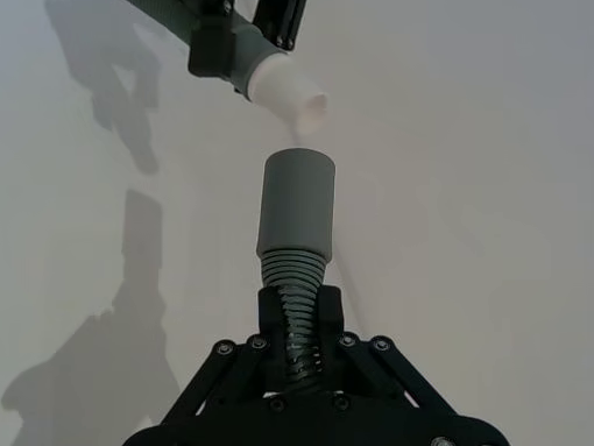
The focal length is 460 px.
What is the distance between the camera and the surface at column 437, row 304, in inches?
21.4 in.
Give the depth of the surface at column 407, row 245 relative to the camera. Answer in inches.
21.8 in.
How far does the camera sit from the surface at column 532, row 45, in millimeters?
527 mm.
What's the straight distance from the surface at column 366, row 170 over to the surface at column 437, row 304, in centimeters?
18.2 cm.
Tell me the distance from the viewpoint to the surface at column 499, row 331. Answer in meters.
0.519 m.
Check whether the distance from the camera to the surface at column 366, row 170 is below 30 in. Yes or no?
Yes.
